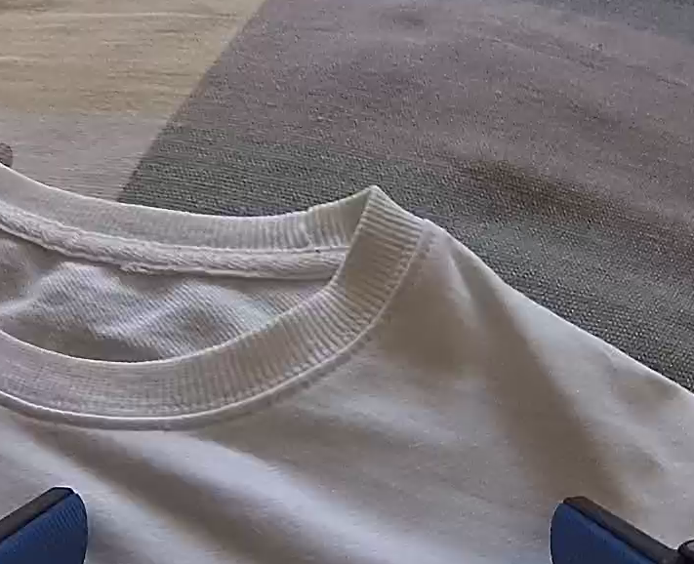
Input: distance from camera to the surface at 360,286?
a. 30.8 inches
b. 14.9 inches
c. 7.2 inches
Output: c
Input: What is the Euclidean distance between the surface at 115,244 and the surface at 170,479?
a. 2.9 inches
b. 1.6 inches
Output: a
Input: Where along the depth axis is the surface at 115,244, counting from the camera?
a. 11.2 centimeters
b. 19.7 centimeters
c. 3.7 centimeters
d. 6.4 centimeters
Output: b
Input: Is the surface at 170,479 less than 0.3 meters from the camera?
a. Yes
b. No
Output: a
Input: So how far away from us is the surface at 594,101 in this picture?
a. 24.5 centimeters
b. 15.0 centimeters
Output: a
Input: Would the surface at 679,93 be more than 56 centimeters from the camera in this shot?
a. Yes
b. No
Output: b
